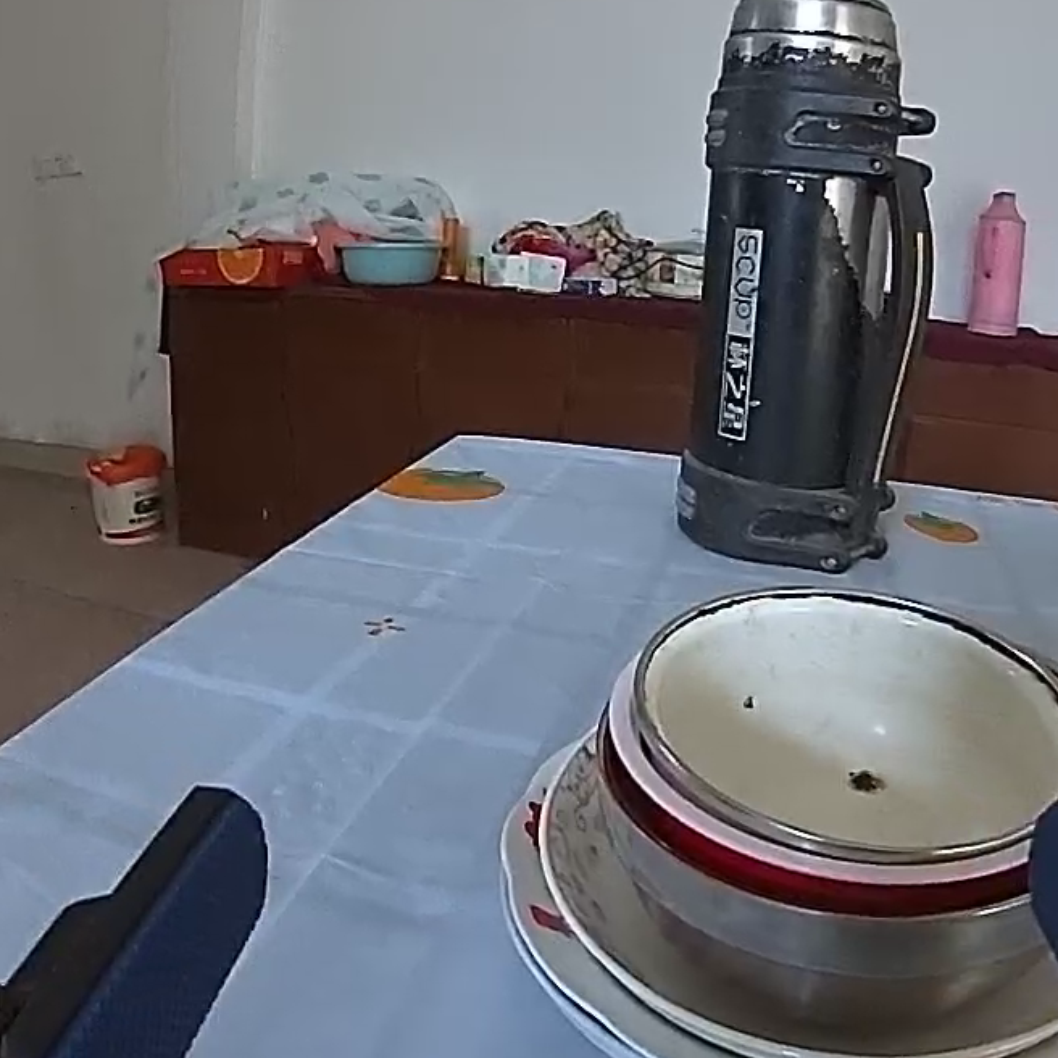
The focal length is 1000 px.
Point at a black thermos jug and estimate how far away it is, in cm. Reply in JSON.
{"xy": [803, 289], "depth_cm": 52.5}
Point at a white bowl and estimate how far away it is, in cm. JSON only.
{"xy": [844, 724], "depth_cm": 25.9}
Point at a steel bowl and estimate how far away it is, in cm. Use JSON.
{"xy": [828, 942], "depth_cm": 17.4}
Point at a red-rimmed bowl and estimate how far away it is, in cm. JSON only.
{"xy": [758, 865], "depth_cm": 17.5}
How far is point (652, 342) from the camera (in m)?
2.295
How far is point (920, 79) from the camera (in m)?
2.331
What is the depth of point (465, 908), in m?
0.271
